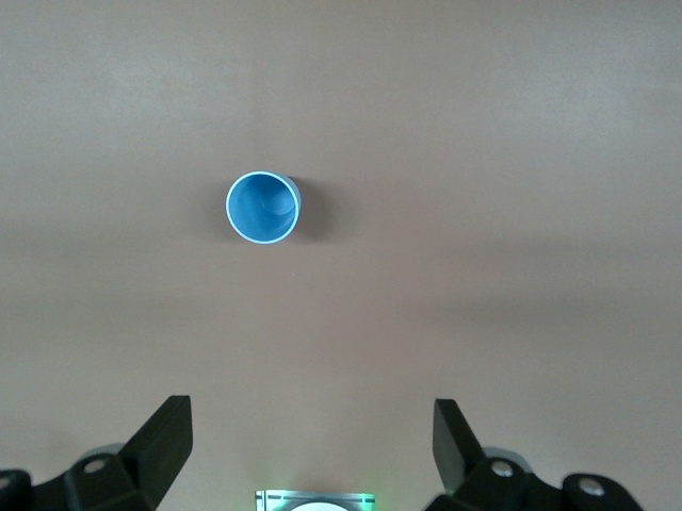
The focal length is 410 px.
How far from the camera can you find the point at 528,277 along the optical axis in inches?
22.26

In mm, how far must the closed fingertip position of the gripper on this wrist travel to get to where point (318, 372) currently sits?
462

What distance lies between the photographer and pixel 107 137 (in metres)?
0.531

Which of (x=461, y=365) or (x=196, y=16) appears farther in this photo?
(x=461, y=365)

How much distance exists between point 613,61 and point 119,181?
0.640 meters

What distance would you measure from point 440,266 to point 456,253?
0.090 ft

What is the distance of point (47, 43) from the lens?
1.650ft

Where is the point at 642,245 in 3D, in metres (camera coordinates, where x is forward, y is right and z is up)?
(0.550, 0.402, 0.016)

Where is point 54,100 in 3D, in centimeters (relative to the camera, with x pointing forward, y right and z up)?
(52.0, -36.8, 20.0)

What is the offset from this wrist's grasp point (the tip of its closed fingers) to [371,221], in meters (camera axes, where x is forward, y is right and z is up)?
(0.387, 0.048, 0.107)

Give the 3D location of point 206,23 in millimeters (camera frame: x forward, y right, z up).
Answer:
(493, -166, 282)

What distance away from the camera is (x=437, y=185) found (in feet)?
1.760

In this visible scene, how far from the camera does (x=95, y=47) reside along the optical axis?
0.503 metres

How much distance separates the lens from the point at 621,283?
564 mm

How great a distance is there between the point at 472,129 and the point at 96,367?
0.638m

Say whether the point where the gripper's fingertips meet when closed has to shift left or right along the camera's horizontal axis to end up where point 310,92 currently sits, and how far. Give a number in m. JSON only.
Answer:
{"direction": "left", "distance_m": 0.030}

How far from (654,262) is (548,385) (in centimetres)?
22.6

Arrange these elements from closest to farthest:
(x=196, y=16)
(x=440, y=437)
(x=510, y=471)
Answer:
1. (x=510, y=471)
2. (x=440, y=437)
3. (x=196, y=16)

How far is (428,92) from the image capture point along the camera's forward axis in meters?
0.507

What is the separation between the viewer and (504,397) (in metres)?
0.615

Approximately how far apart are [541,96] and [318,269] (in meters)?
0.360

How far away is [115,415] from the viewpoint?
641 mm

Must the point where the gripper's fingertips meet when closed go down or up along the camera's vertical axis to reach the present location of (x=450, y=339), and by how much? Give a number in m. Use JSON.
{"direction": "down", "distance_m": 0.058}

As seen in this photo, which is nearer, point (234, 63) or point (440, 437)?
point (440, 437)

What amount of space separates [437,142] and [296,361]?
36.4 cm

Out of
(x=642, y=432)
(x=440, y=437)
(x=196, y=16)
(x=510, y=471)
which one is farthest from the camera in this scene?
(x=642, y=432)

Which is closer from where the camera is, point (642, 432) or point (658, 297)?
point (658, 297)
